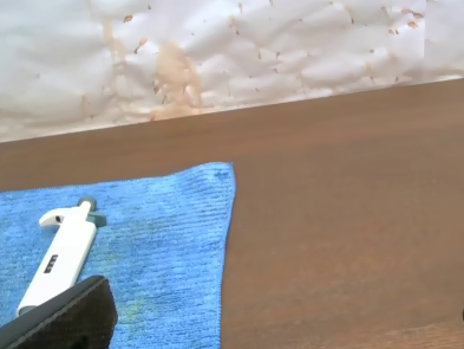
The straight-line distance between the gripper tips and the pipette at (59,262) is 30.7 centimeters.
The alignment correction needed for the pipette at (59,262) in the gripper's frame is 20.4 centimeters left and 15.4 centimeters down.
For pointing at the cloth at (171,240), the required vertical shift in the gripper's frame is down.
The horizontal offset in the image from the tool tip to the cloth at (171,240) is 11.8 centimeters left.
